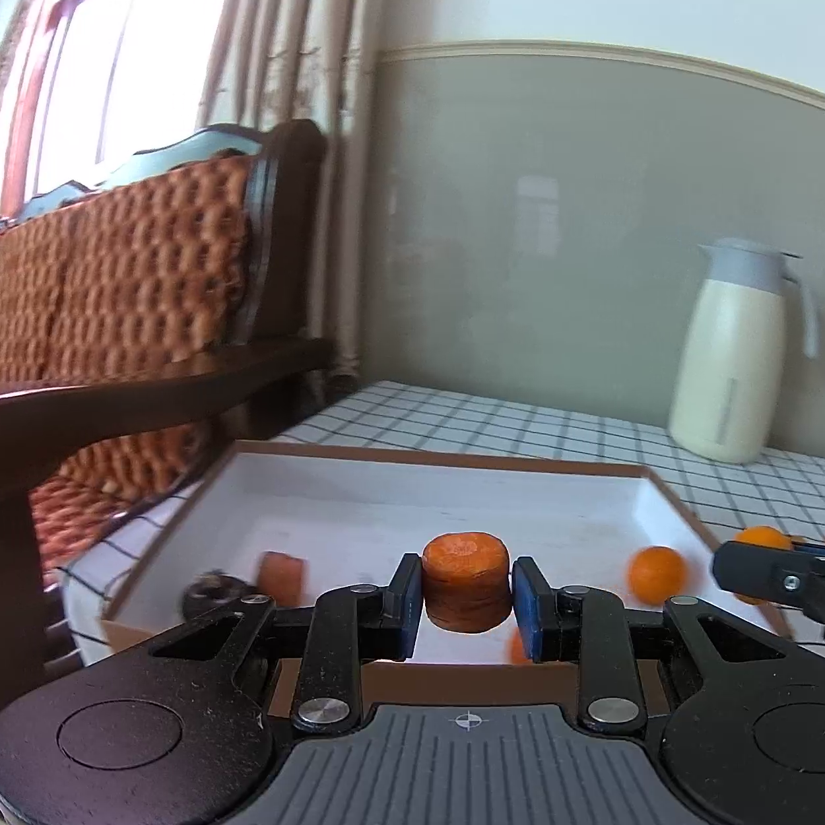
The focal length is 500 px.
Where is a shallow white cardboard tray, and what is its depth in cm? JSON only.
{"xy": [351, 509], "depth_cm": 36.9}
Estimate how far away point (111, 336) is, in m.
0.620
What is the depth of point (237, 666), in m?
0.067
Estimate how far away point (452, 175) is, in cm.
66.1
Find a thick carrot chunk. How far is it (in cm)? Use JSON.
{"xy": [466, 581], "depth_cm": 13.4}
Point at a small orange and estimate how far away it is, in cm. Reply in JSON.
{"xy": [656, 575], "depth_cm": 28.0}
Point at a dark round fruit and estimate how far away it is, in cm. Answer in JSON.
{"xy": [209, 591], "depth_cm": 21.7}
